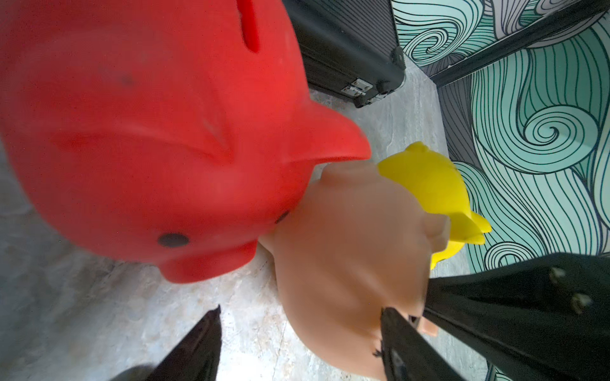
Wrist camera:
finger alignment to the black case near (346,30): 3.8 centimeters right and 12.2 centimeters up
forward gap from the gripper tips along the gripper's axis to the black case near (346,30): 15.3 centimeters
